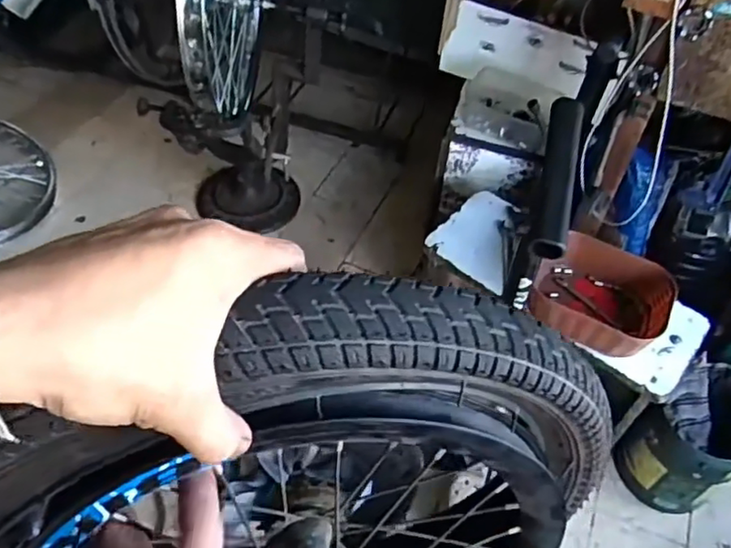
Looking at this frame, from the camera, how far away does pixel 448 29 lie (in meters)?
1.19

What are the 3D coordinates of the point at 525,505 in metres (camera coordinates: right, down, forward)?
(0.094, 0.136, 0.363)

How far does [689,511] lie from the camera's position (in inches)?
40.11

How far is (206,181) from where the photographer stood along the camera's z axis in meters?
1.42

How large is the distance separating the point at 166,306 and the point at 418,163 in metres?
1.30

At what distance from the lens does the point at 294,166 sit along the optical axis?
1.51m

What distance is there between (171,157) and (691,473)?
1.21 metres

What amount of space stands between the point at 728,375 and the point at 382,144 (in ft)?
3.00

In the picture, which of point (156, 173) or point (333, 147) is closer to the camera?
point (156, 173)

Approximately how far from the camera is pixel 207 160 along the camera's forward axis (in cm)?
146.6

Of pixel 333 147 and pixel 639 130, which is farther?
pixel 333 147

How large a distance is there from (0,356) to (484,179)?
1079 millimetres

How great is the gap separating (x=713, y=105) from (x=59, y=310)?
833 mm

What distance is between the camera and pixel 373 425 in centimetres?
28.6

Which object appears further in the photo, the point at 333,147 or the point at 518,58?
the point at 333,147

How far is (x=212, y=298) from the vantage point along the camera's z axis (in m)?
0.23

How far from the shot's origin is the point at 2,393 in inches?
7.67

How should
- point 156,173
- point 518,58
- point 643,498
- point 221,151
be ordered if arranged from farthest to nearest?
1. point 156,173
2. point 221,151
3. point 518,58
4. point 643,498

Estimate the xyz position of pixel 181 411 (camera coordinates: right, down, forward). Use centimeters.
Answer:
(-6.4, 4.8, 22.4)

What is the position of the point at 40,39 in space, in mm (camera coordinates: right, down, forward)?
(-791, -573, 1594)

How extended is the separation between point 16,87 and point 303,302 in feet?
5.60

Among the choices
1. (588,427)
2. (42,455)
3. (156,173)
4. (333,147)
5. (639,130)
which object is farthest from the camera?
(333,147)

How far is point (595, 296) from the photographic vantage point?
3.269 feet
